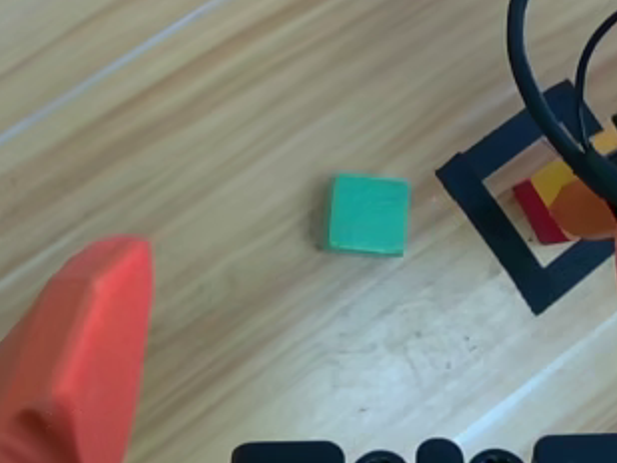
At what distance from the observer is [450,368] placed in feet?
1.468

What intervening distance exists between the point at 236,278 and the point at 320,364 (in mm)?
67

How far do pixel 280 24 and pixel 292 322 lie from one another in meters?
0.171

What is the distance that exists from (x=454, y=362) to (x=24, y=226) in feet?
0.822

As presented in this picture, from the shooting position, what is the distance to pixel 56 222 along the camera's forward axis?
0.436 meters

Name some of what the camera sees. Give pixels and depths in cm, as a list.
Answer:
- teal-green cube (364, 216): 40.8 cm

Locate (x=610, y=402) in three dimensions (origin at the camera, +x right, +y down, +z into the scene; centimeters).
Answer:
(17.6, 10.0, 45.4)

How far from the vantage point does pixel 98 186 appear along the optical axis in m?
0.439

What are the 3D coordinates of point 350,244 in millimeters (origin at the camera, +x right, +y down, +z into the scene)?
(22, 7, 407)

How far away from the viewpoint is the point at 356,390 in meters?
0.442

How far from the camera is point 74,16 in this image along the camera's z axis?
445mm

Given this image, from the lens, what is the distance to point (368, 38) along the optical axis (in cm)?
45.8

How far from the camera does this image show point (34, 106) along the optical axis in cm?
43.9

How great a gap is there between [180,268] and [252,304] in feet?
0.146

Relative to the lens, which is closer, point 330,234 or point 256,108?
point 330,234

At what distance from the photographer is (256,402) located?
1.434 feet

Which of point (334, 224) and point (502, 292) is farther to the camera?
point (502, 292)
